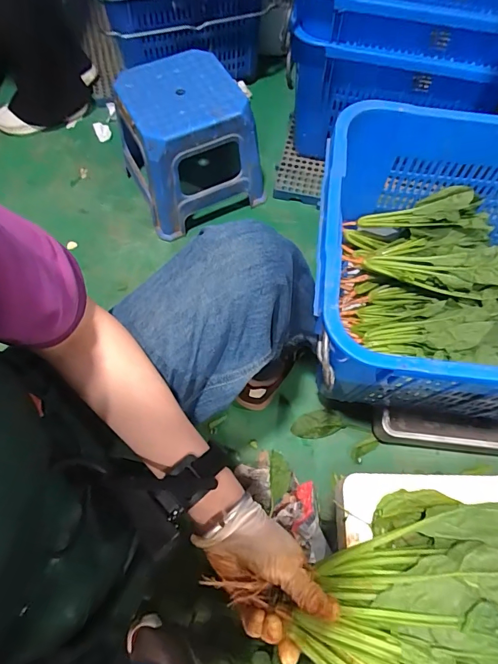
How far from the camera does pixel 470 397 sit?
571 mm

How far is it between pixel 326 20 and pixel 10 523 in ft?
2.873

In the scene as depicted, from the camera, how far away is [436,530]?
380 mm

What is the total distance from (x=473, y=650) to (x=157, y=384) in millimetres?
354

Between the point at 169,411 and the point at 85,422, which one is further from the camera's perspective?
the point at 85,422

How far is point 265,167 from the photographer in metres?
1.045

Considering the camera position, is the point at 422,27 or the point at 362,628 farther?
the point at 422,27

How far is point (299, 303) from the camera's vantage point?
21.38 inches

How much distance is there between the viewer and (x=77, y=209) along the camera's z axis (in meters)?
1.010

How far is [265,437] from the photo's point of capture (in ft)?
2.592

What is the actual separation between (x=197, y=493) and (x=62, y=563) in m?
0.140

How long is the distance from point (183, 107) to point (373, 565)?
0.813 m

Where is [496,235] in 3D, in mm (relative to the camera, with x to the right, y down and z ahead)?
(477, -186, 778)

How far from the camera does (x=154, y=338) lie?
0.400 m

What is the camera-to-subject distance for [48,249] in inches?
13.13

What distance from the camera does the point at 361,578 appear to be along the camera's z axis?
1.169 feet

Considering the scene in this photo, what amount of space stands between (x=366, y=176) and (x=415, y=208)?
0.112m

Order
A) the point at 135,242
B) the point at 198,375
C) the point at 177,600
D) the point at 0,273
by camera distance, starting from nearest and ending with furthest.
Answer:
the point at 0,273 → the point at 198,375 → the point at 177,600 → the point at 135,242

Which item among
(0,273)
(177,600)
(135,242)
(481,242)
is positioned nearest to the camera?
(0,273)

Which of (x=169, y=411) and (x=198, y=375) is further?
(x=198, y=375)

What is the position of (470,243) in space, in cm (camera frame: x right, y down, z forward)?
(39.3, -15.6, 71.5)

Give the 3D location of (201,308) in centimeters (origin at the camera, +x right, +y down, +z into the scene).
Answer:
(-4.5, -2.2, 38.0)

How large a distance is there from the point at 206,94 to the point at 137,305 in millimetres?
605
